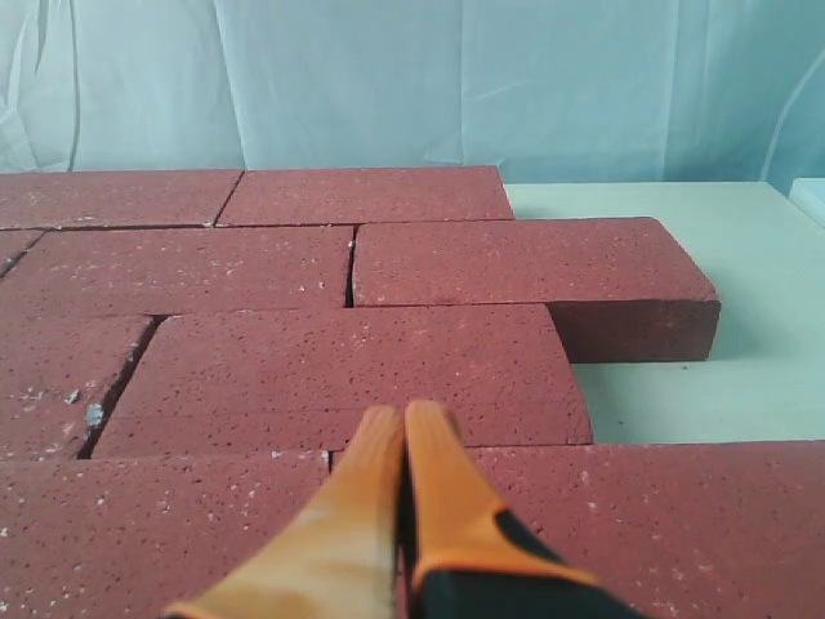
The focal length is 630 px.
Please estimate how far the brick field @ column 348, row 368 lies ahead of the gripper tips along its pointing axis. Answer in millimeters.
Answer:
210 millimeters
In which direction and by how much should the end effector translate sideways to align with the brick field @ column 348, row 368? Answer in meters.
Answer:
Left by 0.032 meters
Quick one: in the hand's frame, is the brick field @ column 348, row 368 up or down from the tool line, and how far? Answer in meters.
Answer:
Down by 0.095 meters
